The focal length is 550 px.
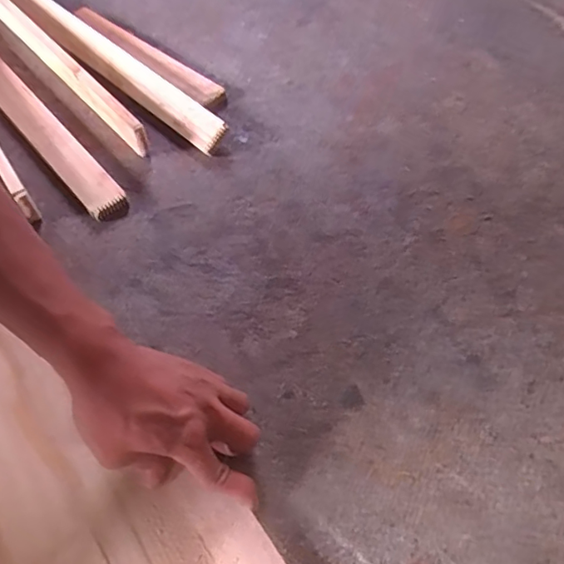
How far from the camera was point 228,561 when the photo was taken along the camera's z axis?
40.0 centimetres

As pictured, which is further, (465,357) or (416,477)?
(465,357)

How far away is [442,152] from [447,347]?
0.866ft

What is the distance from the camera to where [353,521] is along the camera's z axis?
42.6cm

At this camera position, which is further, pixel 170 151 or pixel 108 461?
pixel 170 151

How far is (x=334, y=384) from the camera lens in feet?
1.616

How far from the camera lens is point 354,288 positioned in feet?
1.804

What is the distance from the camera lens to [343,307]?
54.0 cm

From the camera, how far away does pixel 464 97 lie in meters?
0.717

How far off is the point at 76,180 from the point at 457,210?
1.414ft

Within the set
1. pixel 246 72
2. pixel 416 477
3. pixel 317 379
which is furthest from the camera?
pixel 246 72

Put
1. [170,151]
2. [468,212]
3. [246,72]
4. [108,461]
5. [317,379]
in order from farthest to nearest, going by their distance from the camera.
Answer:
[246,72], [170,151], [468,212], [317,379], [108,461]

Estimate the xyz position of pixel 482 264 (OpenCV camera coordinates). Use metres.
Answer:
(0.212, -0.019, 0.568)

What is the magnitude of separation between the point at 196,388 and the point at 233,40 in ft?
1.949

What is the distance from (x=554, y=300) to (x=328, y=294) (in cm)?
22.8

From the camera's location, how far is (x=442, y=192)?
0.624 metres

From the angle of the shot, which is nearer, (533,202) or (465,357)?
(465,357)

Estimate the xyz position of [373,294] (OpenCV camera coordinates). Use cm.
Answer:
(9.1, 1.3, 54.4)

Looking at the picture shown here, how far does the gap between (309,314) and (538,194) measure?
1.035 ft

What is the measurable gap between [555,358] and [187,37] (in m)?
0.666

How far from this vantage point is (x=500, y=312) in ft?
1.750

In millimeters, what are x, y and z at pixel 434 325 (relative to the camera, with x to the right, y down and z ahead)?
(148, 42, 523)

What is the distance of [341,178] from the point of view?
637 millimetres
